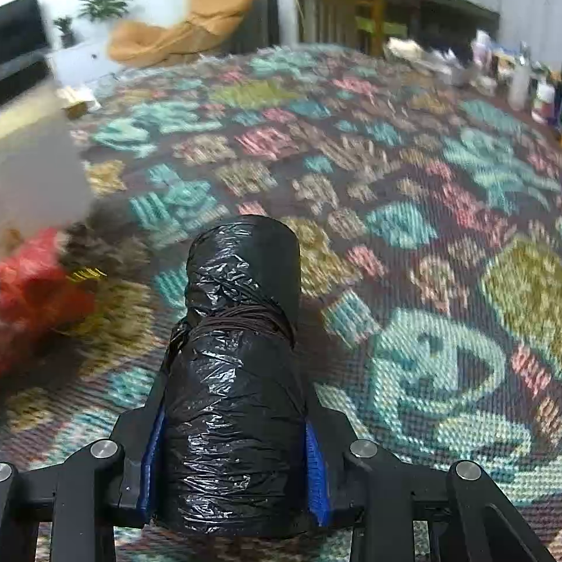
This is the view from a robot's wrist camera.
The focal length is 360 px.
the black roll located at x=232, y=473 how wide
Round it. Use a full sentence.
To fit around the black roll located at x=232, y=473, the fingers should spread 4 cm.
